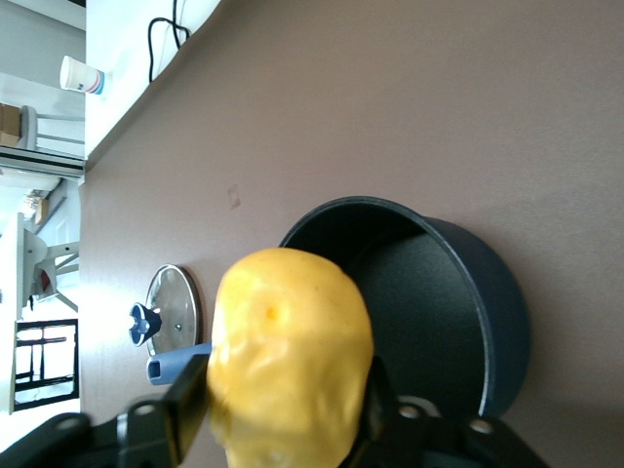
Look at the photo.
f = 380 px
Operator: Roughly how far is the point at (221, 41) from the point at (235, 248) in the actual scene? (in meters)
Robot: 0.309 m
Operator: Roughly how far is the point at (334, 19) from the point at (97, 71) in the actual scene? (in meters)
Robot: 0.834 m
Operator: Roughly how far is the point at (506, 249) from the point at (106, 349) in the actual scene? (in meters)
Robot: 0.855 m
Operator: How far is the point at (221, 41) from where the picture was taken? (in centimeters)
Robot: 54.9 cm
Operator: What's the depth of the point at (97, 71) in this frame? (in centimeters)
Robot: 95.3 cm
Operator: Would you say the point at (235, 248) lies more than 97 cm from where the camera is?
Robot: no
